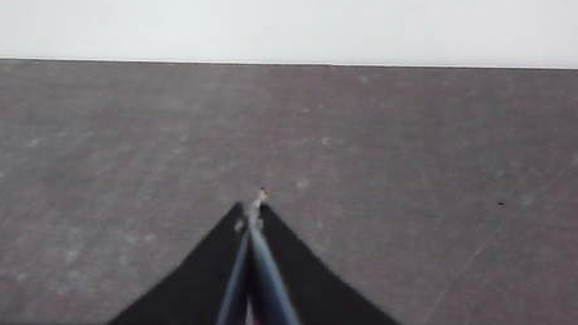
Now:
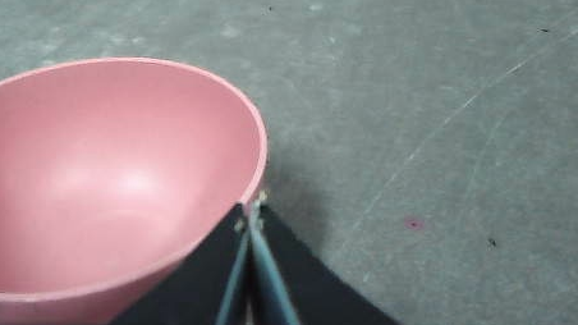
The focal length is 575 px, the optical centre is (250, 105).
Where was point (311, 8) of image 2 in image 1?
[298, 185]
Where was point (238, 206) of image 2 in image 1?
on the gripper
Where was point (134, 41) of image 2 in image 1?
[147, 240]
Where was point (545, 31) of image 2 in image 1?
[500, 204]
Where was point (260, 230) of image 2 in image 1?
on the gripper
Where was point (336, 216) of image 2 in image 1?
out of view
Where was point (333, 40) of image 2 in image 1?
[320, 226]
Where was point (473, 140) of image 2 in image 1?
out of view
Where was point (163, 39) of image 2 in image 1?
[172, 235]
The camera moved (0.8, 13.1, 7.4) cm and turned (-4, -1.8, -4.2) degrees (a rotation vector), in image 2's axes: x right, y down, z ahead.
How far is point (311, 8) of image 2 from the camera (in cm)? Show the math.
In image 1: (298, 185)
Lens distortion: small
Corrected for the turn = (298, 185) rotated by (4, 1.8, 4.2) degrees = (311, 149)
Disparity in y = 149 - 8 = 141 px
Pixels from centre = 149 - 105 = 44 px
Depth = (focal length × move down - pixels from centre × move ahead) / disparity = (575 × 13.1 - 44 × 7.4) / 141 = (7532.5 - 325.6) / 141 = 7206.9 / 141 = 51.1 cm
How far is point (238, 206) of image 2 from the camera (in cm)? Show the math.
In image 1: it moves with the camera, so can't triangulate
Depth by eye ≈ 12.7 cm
